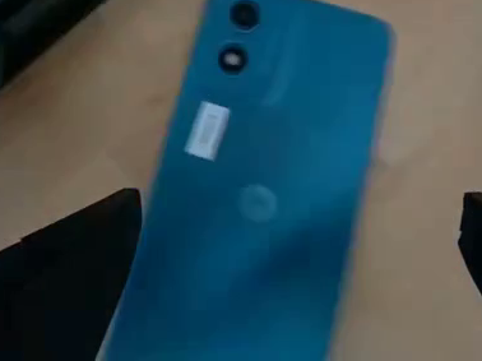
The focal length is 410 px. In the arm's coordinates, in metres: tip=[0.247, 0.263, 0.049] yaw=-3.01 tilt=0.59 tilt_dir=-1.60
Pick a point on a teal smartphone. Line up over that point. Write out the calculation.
Teal smartphone: at (268, 169)
Where the gripper would land: (268, 214)
Error right in the image ≈ 0.000 m
Error up in the image ≈ 0.016 m
Image right, in the arm's axes = (cos(yaw), sin(yaw)) = (cos(-3.01), sin(-3.01)) = (-0.991, -0.131)
Image up, in the arm's axes = (-sin(yaw), cos(yaw)) = (0.131, -0.991)
Move = error right · image right + error up · image up = 0.000 · (-0.991, -0.131) + 0.016 · (0.131, -0.991) = (0.002, -0.016) m
Target = tip + move = (0.247, 0.263) + (0.002, -0.016) = (0.249, 0.247) m
Distance to move = √(0.002² + (-0.016)²) = 0.016 m
Already lined up (within 0.02 m)? 0.016 < 0.02, so yes
